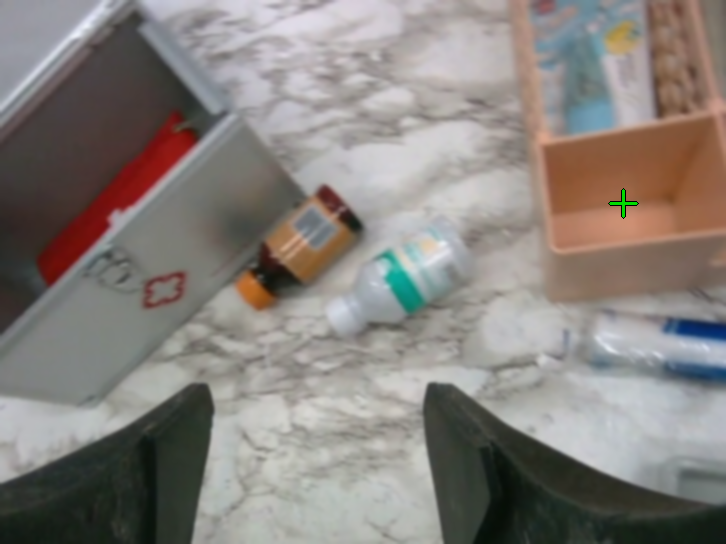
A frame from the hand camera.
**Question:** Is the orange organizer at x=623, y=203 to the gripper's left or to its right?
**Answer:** Relative to the end effector, the orange organizer at x=623, y=203 falls on the right.

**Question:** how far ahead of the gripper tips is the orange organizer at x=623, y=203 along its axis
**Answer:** The approach-axis offset between the TCP and the orange organizer at x=623, y=203 is 7.6 inches.

